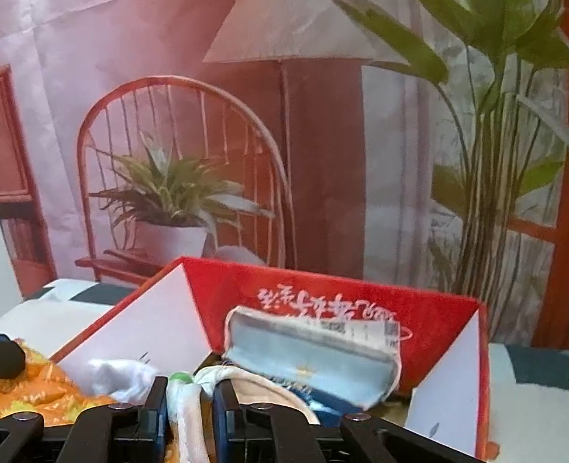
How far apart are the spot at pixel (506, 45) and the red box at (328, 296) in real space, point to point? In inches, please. 16.1 in
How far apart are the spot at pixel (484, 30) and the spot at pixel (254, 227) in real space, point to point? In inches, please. 18.7 in
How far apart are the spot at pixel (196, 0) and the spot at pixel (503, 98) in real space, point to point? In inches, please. 17.9 in
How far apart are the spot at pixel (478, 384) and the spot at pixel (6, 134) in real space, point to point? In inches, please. 39.4 in
